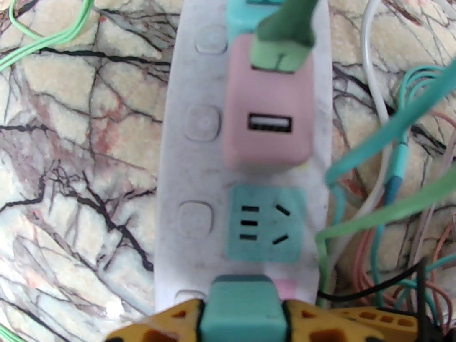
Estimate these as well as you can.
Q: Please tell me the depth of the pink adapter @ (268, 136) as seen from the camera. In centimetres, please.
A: Roughly 7.5 cm from the viewpoint.
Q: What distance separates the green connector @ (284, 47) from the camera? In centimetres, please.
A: That's 6.2 cm.
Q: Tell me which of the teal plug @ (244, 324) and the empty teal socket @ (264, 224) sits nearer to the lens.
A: The teal plug is nearer the lens.
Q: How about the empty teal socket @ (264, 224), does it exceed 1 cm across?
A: yes
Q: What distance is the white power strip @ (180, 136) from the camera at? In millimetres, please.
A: About 119 mm.
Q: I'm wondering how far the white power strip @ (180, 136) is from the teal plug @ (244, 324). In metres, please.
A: About 0.081 m.
